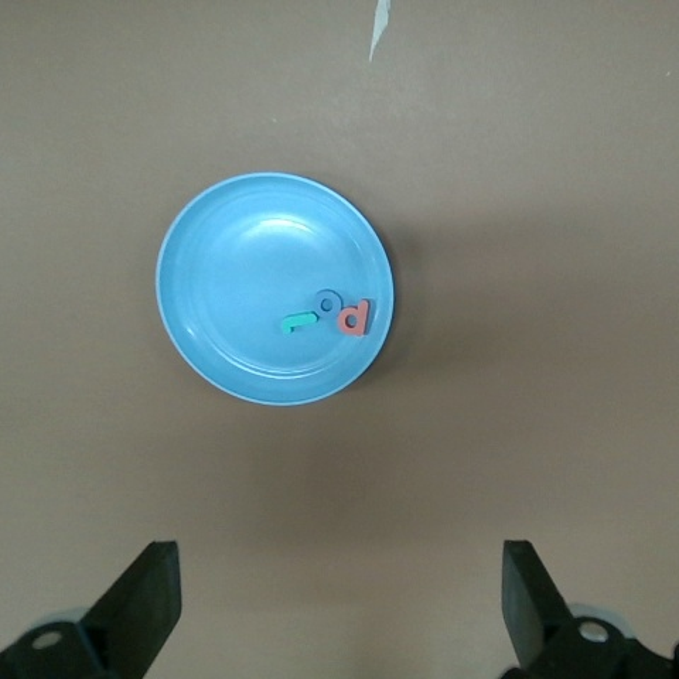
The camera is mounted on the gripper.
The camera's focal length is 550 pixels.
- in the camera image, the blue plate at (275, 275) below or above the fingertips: above
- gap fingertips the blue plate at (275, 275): 34.0 cm
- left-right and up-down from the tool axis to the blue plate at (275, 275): left: 7.9 cm / up: 9.5 cm
